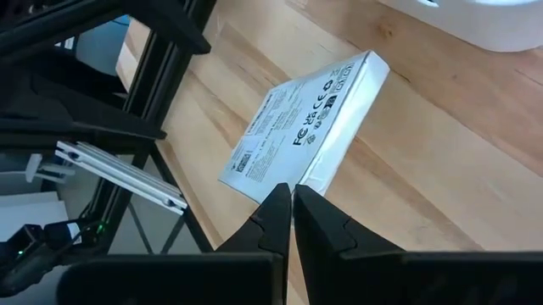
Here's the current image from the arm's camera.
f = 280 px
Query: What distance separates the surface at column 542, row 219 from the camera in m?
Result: around 0.130 m
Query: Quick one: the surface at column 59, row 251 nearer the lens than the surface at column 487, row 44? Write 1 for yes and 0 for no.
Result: 0
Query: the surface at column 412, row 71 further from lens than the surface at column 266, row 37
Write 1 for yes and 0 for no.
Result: 0
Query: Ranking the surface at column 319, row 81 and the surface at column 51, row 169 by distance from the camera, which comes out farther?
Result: the surface at column 51, row 169
